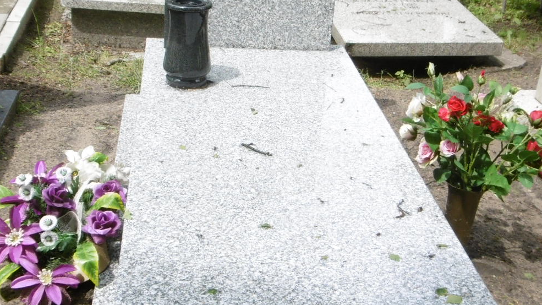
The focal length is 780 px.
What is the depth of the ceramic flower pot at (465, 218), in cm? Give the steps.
Opposite edges: (473, 191), (462, 245)
Actual size ~ 17.3 cm
Size in pixels = sqrt((473 - 462)**2 + (245 - 191)**2) = 55 px
Distance from the camera = focal length * actual size / size in pixels = 780 * 17.3 / 55 = 245.3 cm
